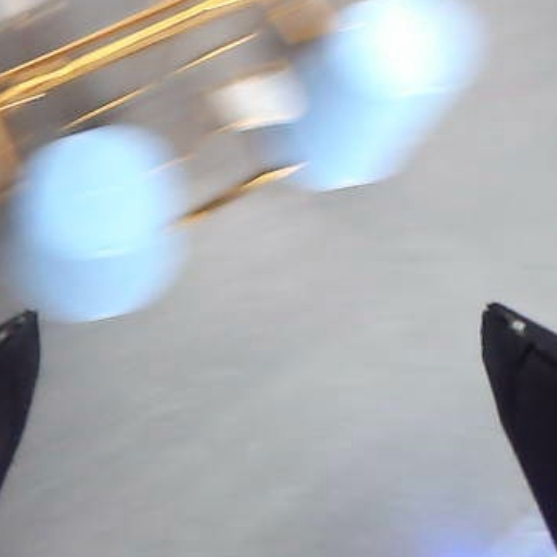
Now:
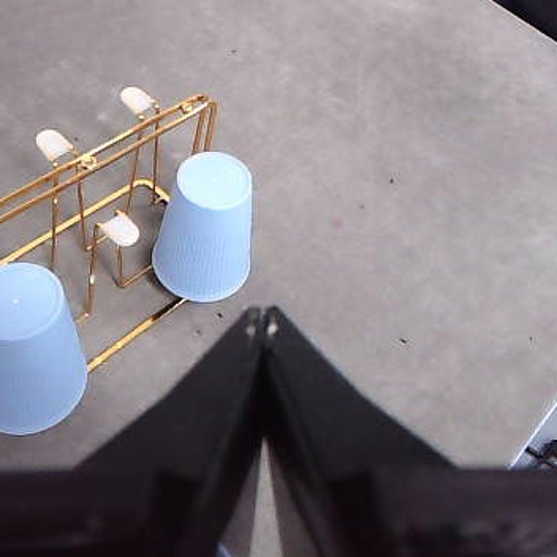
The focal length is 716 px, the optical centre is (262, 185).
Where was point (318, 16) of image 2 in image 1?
out of view
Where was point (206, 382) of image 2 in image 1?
on the gripper
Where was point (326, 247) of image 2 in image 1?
[483, 128]
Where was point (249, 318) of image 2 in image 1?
on the gripper
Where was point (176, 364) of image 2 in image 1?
[269, 248]
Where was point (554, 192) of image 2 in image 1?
out of view
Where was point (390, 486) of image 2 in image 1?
on the gripper
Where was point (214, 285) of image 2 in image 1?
[344, 176]
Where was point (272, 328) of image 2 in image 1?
on the gripper
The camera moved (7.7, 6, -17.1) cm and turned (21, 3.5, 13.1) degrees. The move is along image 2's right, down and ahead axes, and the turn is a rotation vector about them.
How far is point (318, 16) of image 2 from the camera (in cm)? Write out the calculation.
Same point in image 1: out of view, so can't triangulate
Depth by eye ≈ 93.1 cm
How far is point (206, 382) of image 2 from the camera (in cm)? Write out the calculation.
Same point in image 1: it moves with the camera, so can't triangulate
Depth by eye ≈ 9.9 cm
